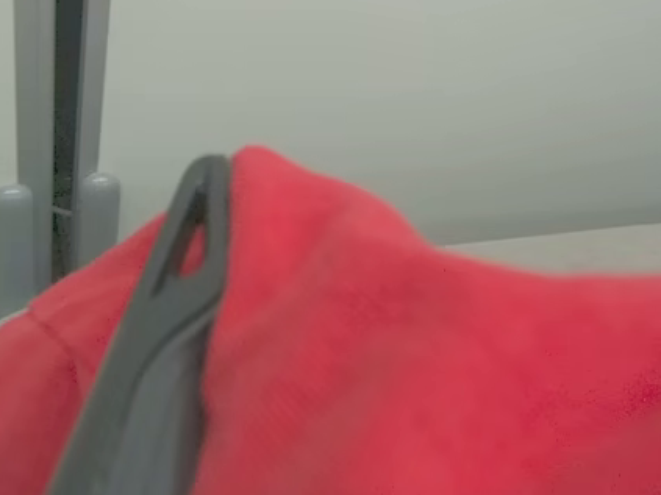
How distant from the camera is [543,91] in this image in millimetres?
850

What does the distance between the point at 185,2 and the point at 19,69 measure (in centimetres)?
14.5

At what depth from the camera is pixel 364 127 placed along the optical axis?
0.782 meters

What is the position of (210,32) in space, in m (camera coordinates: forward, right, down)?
(0.628, -0.103, -0.183)

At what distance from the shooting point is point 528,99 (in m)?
0.847

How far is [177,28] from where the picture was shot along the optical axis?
61.3 cm

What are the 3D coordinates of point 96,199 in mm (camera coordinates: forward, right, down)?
(699, -221, -44)

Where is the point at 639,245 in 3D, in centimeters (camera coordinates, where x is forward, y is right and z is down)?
(60.0, 22.7, -0.3)

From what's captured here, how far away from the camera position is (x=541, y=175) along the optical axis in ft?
3.134

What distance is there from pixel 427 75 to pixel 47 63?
372mm

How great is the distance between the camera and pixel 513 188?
0.947 metres

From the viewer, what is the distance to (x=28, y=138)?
2.058 ft

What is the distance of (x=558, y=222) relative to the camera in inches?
40.86

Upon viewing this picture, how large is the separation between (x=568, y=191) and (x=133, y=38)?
613mm

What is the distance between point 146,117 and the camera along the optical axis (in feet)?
2.184
